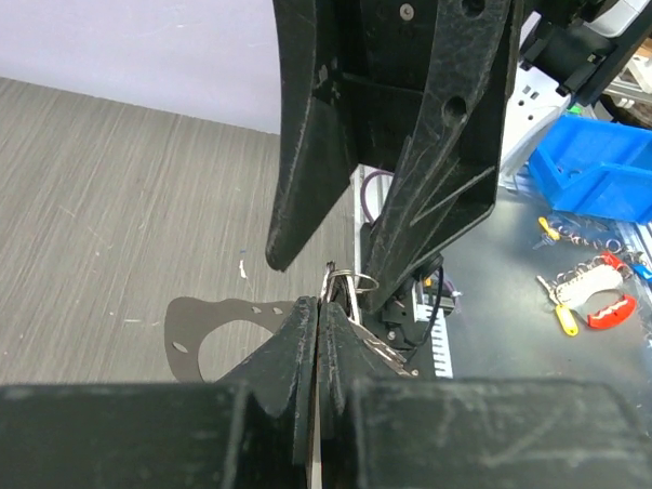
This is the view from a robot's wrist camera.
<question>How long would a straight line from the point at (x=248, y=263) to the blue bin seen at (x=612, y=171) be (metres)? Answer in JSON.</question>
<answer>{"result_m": 0.602}</answer>
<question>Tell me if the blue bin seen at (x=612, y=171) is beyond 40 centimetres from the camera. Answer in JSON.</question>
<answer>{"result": true}</answer>
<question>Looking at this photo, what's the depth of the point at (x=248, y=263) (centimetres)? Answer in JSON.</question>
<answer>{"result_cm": 62.2}</answer>
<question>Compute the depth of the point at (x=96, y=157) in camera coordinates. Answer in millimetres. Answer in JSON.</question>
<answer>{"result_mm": 673}</answer>
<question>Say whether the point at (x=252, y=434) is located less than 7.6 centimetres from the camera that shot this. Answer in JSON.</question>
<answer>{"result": true}</answer>
